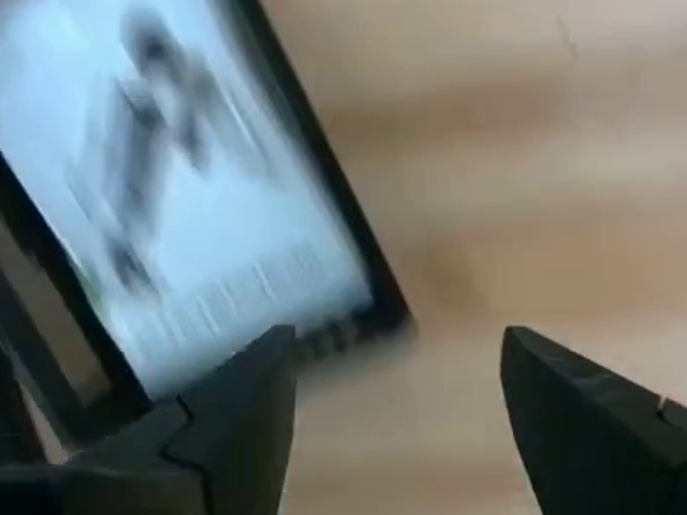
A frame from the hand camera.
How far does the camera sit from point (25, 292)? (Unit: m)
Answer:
0.222 m
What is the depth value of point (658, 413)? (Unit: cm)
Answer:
6.9 cm
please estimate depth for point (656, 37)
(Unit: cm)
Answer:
20.7 cm
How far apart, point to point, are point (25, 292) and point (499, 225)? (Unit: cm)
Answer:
19.0 cm
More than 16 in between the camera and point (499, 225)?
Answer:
No
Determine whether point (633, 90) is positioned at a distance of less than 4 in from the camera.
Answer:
No
